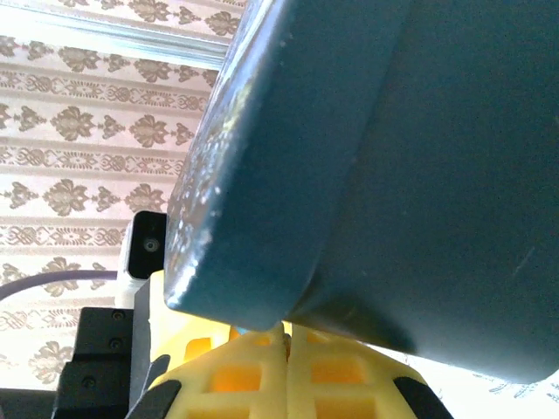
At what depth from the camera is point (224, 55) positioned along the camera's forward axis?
2.377 feet

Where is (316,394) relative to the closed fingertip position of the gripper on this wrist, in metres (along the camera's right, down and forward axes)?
(0.005, -0.003, -0.034)

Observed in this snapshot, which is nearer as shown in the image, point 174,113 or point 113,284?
point 113,284

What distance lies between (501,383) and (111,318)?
0.166 metres

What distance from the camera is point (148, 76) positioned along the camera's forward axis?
0.696 metres

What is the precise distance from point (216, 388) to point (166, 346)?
0.051 metres

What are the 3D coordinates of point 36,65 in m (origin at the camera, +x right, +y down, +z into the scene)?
(-0.462, -0.271, 0.633)

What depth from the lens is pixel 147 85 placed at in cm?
69.2

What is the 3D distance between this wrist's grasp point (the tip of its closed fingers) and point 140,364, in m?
0.065

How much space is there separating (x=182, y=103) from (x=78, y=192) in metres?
0.269

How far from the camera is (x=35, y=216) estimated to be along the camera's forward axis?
23.44 inches

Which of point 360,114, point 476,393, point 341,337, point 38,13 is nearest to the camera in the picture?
point 360,114

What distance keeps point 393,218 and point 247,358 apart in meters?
0.042

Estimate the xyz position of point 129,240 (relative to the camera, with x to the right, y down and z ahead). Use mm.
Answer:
(-85, 17, 189)

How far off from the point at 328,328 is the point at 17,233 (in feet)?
2.274

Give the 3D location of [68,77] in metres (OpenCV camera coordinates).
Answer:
(-0.410, -0.253, 0.647)

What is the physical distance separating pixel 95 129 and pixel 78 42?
0.575ft

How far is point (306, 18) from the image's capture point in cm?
4.8

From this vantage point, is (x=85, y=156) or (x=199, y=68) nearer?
(x=85, y=156)

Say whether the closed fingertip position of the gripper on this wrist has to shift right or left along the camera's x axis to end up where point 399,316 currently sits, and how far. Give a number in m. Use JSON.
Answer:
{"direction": "right", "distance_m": 0.021}

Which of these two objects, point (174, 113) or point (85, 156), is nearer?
point (85, 156)

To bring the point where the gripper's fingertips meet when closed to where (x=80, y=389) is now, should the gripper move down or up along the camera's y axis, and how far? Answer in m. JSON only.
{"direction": "down", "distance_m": 0.040}

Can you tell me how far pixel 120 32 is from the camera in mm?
661

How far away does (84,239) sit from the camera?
2.014 ft

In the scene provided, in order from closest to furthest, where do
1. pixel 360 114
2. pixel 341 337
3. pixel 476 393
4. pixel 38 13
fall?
pixel 360 114 → pixel 341 337 → pixel 476 393 → pixel 38 13

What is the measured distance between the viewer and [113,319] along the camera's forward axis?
0.539ft

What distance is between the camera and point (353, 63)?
5.0 cm
